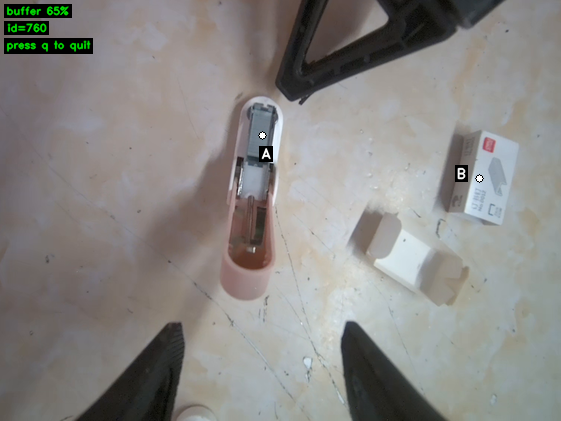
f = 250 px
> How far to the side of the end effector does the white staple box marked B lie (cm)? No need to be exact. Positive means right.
15
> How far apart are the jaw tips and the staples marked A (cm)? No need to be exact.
10
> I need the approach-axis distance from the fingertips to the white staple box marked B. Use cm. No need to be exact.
9
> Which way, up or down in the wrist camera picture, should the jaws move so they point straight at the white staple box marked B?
up
